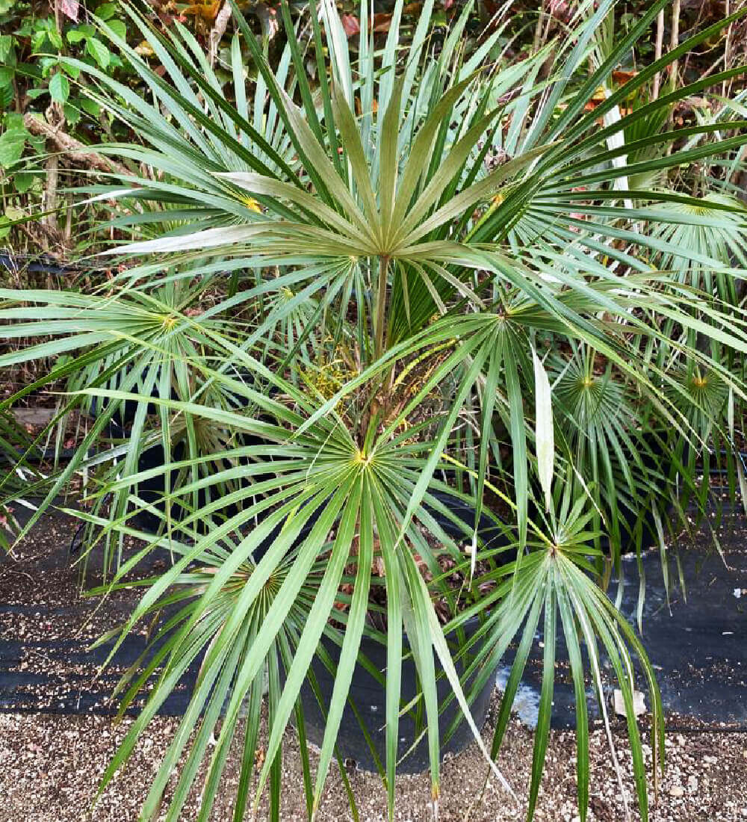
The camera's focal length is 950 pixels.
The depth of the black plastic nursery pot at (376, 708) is 1.706 meters.
